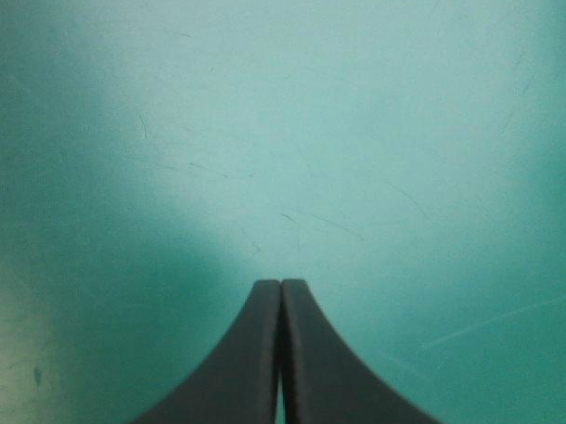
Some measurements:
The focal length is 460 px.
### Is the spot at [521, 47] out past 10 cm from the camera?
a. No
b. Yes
b.

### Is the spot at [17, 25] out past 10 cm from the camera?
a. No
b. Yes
b.

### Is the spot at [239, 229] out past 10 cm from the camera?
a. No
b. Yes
b.

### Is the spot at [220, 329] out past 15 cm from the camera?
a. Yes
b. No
a.

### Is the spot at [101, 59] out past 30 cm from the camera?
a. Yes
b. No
b.

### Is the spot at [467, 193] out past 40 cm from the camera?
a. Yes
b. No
b.

